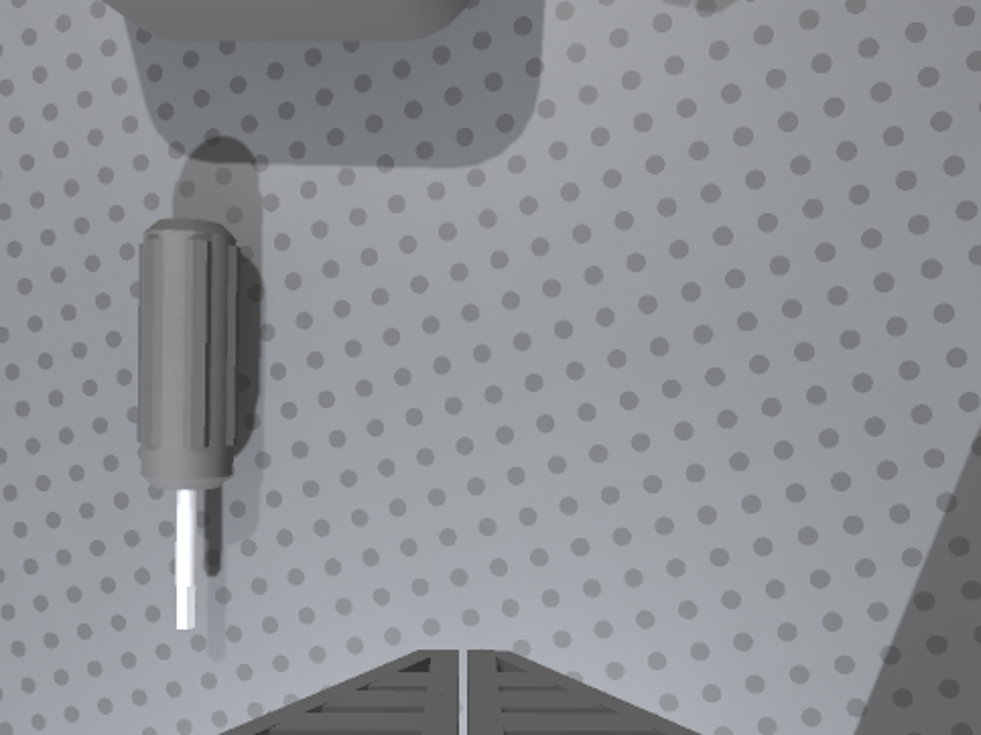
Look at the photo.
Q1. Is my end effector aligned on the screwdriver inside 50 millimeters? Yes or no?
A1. no

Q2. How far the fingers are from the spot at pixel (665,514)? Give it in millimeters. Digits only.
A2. 104

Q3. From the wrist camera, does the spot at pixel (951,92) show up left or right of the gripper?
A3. right

